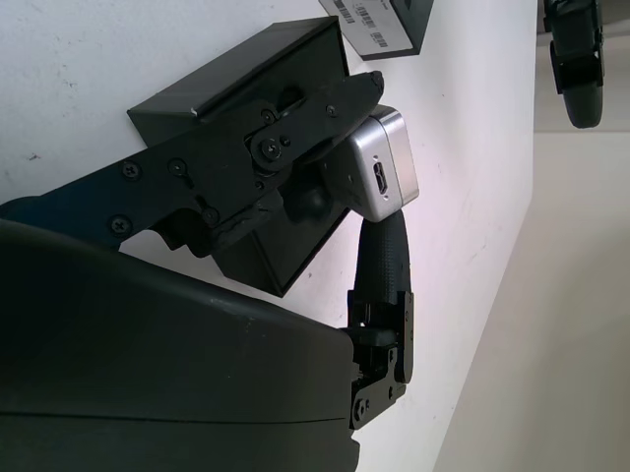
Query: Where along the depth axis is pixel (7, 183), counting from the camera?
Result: approx. 11.9 cm
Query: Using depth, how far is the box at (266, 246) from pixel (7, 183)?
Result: approx. 8.5 cm
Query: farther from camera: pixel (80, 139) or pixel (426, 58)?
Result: pixel (426, 58)
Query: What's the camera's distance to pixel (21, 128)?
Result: approx. 12.0 cm
